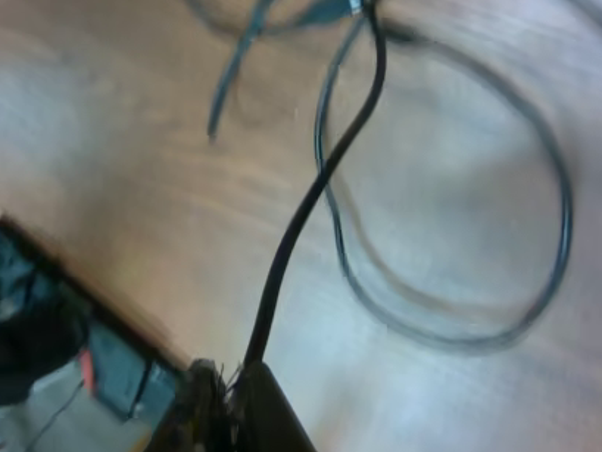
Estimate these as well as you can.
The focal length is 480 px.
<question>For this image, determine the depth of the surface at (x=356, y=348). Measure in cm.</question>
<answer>34.0 cm.</answer>
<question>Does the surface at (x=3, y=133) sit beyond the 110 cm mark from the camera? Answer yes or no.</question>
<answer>No.</answer>
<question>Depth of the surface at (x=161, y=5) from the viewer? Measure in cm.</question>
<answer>33.7 cm.</answer>
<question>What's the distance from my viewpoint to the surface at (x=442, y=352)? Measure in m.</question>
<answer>0.314 m.</answer>
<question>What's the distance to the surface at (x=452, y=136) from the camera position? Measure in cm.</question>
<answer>27.8 cm.</answer>
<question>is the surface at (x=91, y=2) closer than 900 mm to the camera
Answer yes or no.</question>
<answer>Yes.</answer>
